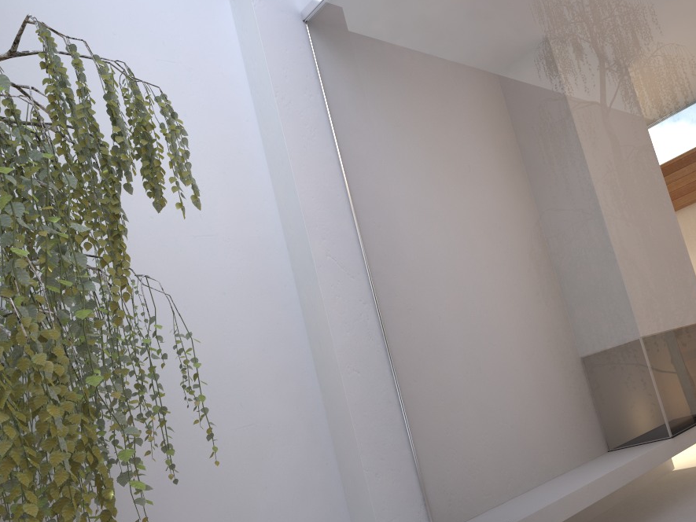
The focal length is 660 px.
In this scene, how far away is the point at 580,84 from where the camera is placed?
2.41m

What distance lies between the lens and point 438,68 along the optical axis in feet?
9.92

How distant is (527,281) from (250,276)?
1340 mm

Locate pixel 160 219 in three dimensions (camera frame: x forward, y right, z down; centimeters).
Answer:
(319, -77, -17)

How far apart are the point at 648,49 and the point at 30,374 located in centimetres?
201

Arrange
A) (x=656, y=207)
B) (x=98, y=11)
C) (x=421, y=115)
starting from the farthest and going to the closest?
(x=98, y=11) > (x=421, y=115) > (x=656, y=207)

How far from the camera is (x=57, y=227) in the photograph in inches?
64.2

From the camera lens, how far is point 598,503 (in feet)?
7.73

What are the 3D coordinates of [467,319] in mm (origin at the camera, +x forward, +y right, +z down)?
(2905, 521, 258)

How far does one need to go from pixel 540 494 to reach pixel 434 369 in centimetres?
78

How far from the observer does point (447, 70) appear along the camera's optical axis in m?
2.97

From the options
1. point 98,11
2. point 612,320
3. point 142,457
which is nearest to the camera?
point 612,320

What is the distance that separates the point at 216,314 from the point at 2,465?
2.13 m

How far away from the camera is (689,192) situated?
2.05 meters

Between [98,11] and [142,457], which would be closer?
[142,457]

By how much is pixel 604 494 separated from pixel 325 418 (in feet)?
4.62

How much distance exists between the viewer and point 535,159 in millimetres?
2583

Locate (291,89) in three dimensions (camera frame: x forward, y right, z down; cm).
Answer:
(362, -28, -87)

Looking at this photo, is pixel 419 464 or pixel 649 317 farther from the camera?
pixel 419 464

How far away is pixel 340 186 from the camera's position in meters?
3.57

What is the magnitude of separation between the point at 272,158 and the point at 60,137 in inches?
71.6

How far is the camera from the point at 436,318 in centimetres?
307

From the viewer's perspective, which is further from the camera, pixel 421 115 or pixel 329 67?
pixel 329 67
